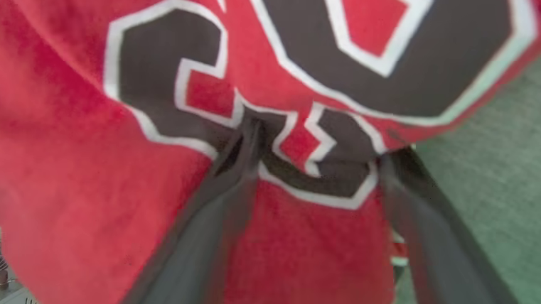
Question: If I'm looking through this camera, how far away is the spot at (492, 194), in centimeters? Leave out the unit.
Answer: 7.9

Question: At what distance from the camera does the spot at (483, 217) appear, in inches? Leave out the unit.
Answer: 3.2

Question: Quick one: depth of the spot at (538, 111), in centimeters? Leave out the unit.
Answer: 6.9

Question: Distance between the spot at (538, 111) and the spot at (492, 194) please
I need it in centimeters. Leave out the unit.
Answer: 2.2

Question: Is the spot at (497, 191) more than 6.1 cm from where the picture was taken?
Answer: yep

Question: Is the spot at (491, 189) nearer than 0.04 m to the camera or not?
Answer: nope

